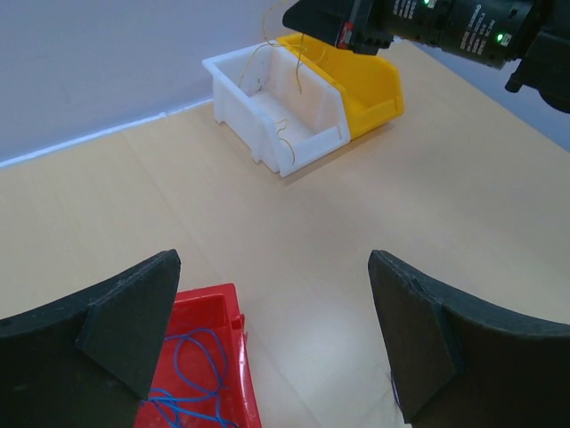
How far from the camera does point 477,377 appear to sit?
0.221 ft

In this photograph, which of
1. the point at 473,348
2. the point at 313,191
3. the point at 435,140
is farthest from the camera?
the point at 435,140

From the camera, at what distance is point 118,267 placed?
0.357 meters

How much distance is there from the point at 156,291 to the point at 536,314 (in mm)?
433

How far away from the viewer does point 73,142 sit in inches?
17.36

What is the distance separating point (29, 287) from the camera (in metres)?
0.333

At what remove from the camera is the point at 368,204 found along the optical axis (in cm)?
44.9

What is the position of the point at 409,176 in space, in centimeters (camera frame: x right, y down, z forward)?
(17.1, -5.9, 48.9)

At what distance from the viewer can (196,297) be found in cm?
26.9

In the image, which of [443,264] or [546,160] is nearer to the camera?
[443,264]

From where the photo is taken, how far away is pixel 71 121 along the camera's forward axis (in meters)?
0.427

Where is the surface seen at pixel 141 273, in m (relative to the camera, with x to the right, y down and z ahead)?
(-0.048, 0.018, 0.115)

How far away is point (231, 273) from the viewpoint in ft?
1.213

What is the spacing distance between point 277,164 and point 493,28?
9.75 inches

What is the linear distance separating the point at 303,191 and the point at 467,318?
377 mm

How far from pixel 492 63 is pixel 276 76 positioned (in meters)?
0.326

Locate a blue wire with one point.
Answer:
[191, 357]

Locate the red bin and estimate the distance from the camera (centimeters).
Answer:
(214,308), 28.7 centimeters

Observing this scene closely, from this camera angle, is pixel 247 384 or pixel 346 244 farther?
pixel 346 244
